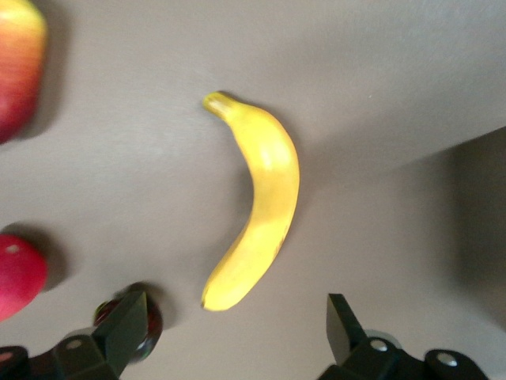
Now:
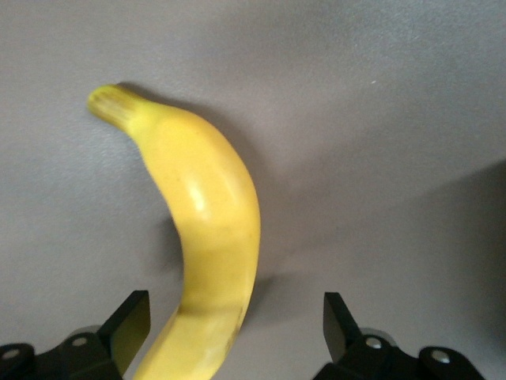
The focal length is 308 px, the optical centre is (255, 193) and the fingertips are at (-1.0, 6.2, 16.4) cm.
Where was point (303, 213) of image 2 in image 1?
[324, 175]
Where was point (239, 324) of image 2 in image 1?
[281, 243]
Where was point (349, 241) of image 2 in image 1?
[351, 197]
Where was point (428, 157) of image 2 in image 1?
[404, 142]
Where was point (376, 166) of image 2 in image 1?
[371, 146]
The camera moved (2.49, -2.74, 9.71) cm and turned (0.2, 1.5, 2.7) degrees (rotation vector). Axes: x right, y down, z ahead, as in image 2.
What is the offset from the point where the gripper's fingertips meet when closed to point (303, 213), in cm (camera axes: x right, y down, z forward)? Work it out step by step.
Match in image 1: (324, 175)
Lens distortion: small
With the camera's turn undone = (324, 175) rotated by (-0.2, -1.5, -2.7) degrees = (315, 173)
Shift in y = 173 - 213 = -40 px
Pixels from centre = 173 - 193 = -20 px
Depth = (focal length * move down - pixels from centre * move ahead) / shift = (308 * (-2.74) - (-20) * 9.71) / (-40) = (-843.92 - (-194.2)) / (-40) = -649.72 / (-40) = 16.2 cm
Right of the camera = (x - centre x) * depth / focal length = (303 - 255) * 16.2 / 308 = 2.5 cm
Down from the camera = (y - centre y) * depth / focal length = (213 - 193) * 16.2 / 308 = 1.1 cm
Offset = (right, down, depth) - fingertips = (2.5, 1.1, 16.2) - (-1.0, 6.2, 16.4) = (3.5, -5.1, -0.2) cm
Would the fingertips close on that exact spot? no
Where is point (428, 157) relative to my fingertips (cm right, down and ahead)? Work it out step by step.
Match in image 1: (404, 142)
Lens distortion: small
With the camera's turn undone = (404, 142) rotated by (-0.2, -1.5, -2.7) degrees = (392, 137)
Shift in x = 392 - 428 = -36 px
Pixels from centre = 392 - 255 = 137 px
Depth = (focal length * move right - pixels from centre * move ahead) / shift = (308 * 2.49 - 137 * 9.71) / (-36) = (766.92 - 1330.27) / (-36) = -563.35 / (-36) = 15.6 cm
Right of the camera = (x - centre x) * depth / focal length = (428 - 255) * 15.6 / 308 = 8.8 cm
Down from the camera = (y - centre y) * depth / focal length = (157 - 193) * 15.6 / 308 = -1.8 cm
Offset = (right, down, depth) - fingertips = (8.8, -1.8, 15.6) - (-1.0, 6.2, 16.4) = (9.8, -8.0, -0.8) cm
Would the fingertips close on that exact spot? no
